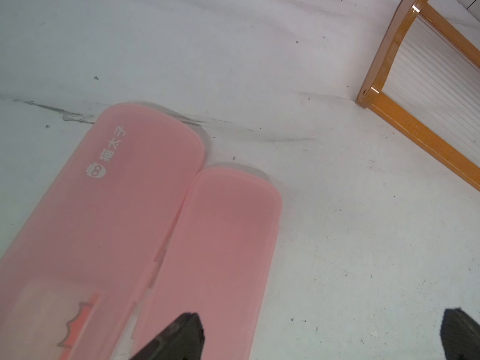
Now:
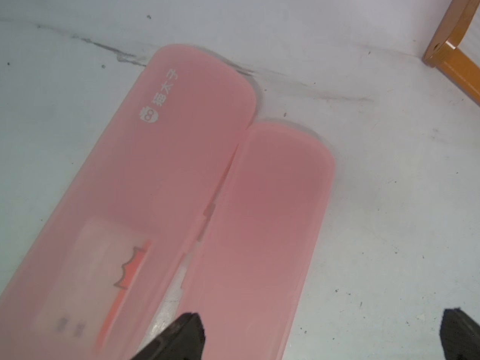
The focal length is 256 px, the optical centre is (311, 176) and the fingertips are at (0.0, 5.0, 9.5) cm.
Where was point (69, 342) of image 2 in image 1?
out of view
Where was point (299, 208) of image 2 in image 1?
[250, 244]
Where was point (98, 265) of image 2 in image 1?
[40, 327]
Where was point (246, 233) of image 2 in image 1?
[199, 274]
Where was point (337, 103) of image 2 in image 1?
[283, 144]
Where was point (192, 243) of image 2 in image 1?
[143, 291]
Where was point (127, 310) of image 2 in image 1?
out of view
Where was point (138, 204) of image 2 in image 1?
[84, 258]
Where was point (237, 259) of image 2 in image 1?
[190, 301]
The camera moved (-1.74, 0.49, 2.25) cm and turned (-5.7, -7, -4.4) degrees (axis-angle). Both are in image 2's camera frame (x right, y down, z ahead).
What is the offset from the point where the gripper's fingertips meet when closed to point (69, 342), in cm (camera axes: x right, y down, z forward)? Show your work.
Match in image 1: out of view, so can't triangulate
Depth ≈ 14.7 cm
Right of the camera ≈ -14.0 cm
Down from the camera ≈ 8.9 cm
From the fingertips = (right, down, depth) − fingertips = (-14.0, 8.9, 14.7) − (0.0, 5.0, 9.5) = (-14.0, 3.9, 5.2) cm
Between the fingers? no
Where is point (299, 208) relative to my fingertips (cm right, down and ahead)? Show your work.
Match in image 1: (250, 244)
Lens distortion: small
Corrected for the turn = (250, 244) rotated by (5.7, 7, 4.4) degrees = (279, 213)
Disparity in x = 279 − 299 = -20 px
Pixels from centre = 279 − 311 = -32 px
Depth = (focal length × move right − pixels from centre × move ahead) ÷ disparity = (256 × (-1.74) − (-32) × 2.25) ÷ (-20) = (-445.44 − (-72)) ÷ (-20) = -373.44 ÷ (-20) = 18.7 cm
Right of the camera = (x − centre x) × depth ÷ focal length = (299 − 311) × 18.7 ÷ 256 = -0.9 cm
Down from the camera = (y − centre y) × depth ÷ focal length = (208 − 176) × 18.7 ÷ 256 = 2.3 cm
From the fingertips = (right, down, depth) − fingertips = (-0.9, 2.3, 18.7) − (0.0, 5.0, 9.5) = (-0.9, -2.7, 9.2) cm
Between the fingers? no
